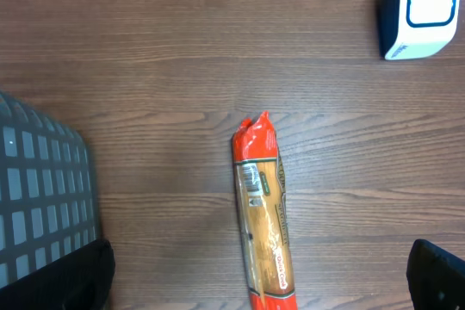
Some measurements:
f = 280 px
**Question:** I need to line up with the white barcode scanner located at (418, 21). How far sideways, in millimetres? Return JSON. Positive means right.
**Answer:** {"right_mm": 230}

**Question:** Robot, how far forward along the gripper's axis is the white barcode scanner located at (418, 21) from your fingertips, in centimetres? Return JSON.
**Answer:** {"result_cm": 36.9}

